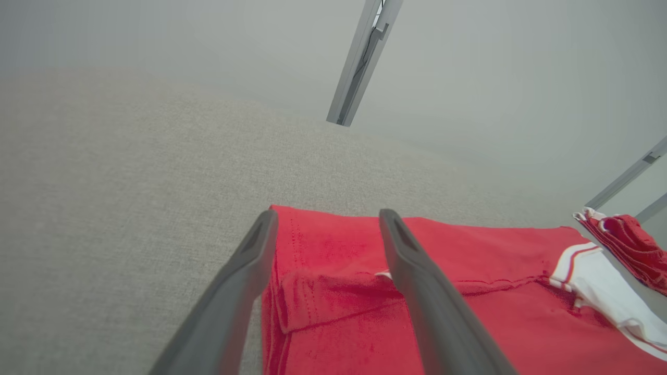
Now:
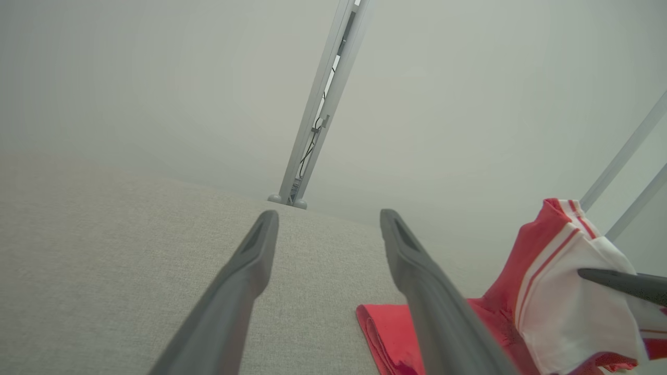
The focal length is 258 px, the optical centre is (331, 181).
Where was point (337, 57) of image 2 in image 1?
out of view
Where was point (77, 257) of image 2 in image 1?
[157, 157]
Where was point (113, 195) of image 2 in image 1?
[177, 103]
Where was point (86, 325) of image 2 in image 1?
[181, 220]
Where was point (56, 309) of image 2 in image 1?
[148, 204]
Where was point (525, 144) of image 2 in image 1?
[613, 69]
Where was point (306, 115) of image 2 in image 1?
[362, 26]
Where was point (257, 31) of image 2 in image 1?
out of view
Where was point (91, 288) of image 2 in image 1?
[179, 186]
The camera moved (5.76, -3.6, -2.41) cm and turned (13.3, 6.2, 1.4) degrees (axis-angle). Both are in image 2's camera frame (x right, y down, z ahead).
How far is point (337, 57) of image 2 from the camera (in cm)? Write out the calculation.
Match in image 1: out of view, so can't triangulate
Depth by eye ≈ 60.3 cm
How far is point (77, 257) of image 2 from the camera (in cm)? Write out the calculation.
Match in image 1: (157, 157)
Lens distortion: too large to triangulate
Depth by eye ≈ 22.2 cm
